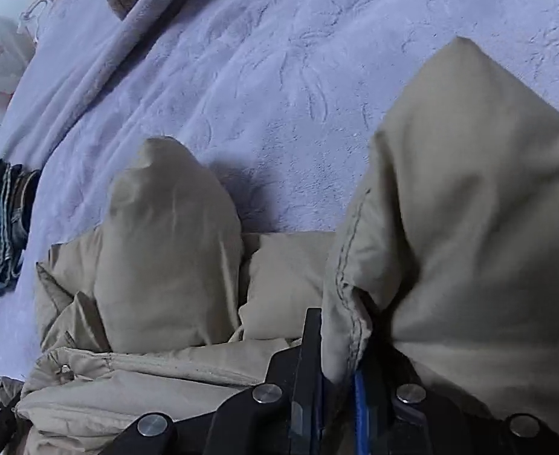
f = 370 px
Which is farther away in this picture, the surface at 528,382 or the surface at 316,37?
The surface at 316,37

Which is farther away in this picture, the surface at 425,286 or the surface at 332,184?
The surface at 332,184

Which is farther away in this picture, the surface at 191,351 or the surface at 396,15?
The surface at 396,15

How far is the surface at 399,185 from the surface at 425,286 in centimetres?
About 3.1 cm

